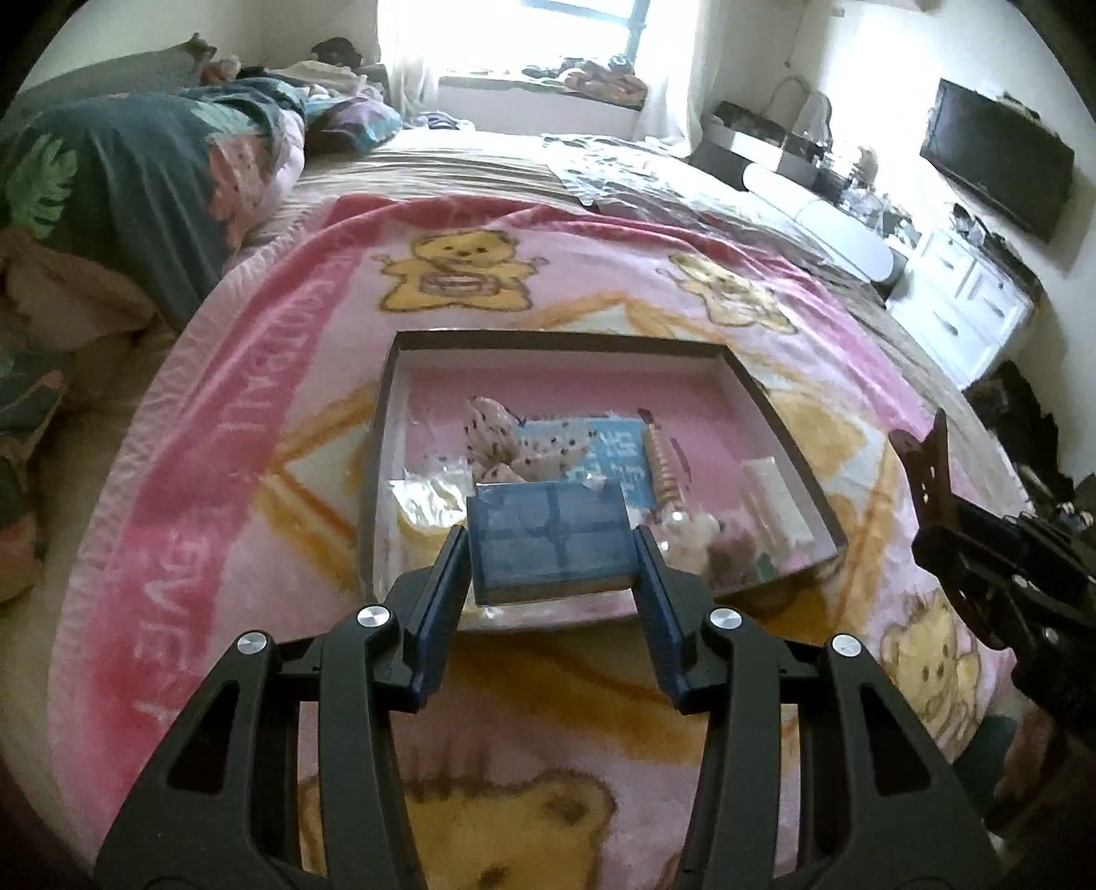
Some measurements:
breadth of the small blue box at 542,539: 4.2 cm
farther one between the small blue box at 542,539 and the pink blanket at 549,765: The pink blanket
